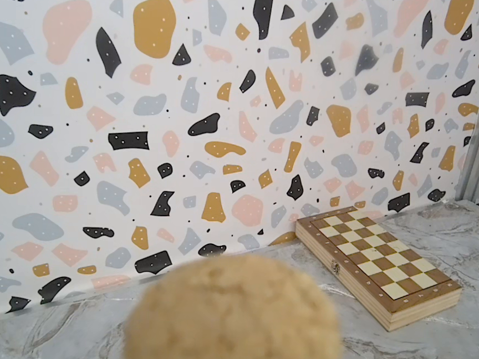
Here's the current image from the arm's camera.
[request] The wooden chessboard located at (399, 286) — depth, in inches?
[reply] About 20 inches
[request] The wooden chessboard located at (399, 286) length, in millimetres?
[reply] About 243 millimetres
